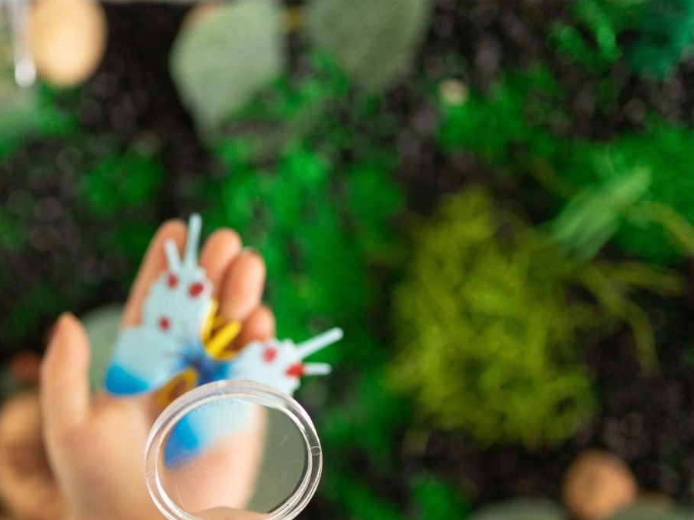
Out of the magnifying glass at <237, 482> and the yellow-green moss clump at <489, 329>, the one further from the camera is the yellow-green moss clump.
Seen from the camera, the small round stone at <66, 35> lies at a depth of 547mm.
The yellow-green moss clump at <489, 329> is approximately 82mm in width.
